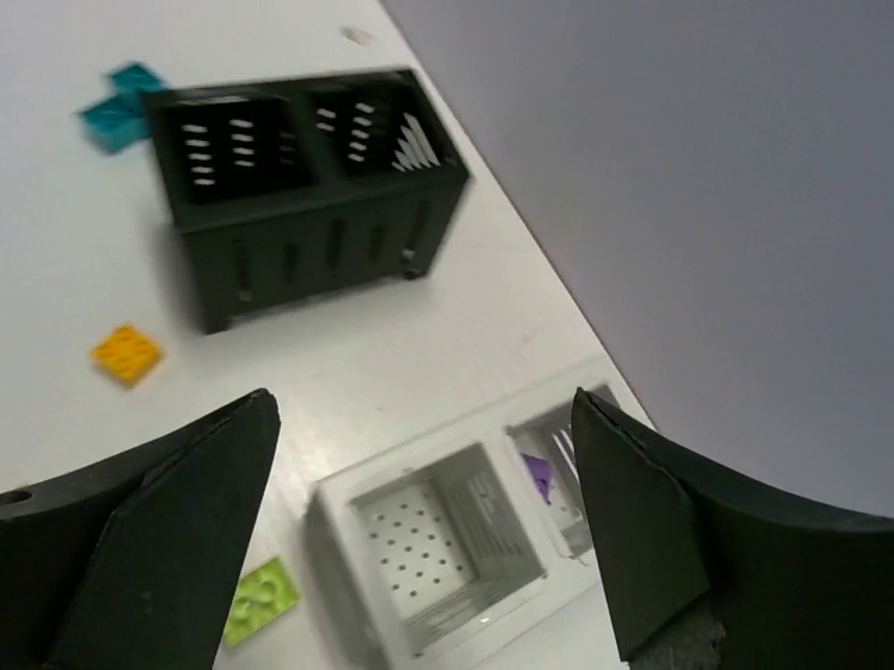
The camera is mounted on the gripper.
What's the forward offset of the purple lego at pixel (x=545, y=471) from the fingertips along the tool axis (cm)? A rough figure will do. Spell it out.
Answer:
ten centimetres
Which side would I find the black box at pixel (x=309, y=187) on relative to my fingers, left or right?
Answer:
left
Q: lateral offset of the purple lego at pixel (x=545, y=471) from the end effector's fingertips. Report lengths in cm. A rough figure will do. Spell it out.
Answer:
eight centimetres right
